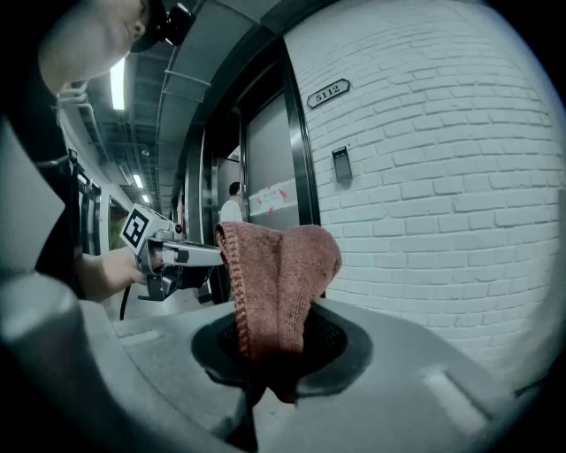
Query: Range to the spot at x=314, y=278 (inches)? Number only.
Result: 2.9
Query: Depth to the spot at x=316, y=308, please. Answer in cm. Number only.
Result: 7.3
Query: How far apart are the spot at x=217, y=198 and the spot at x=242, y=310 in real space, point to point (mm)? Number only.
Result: 2304
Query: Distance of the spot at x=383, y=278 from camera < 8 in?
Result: nope
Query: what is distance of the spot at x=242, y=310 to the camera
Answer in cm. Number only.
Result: 6.5
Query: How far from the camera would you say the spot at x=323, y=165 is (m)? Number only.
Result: 0.608
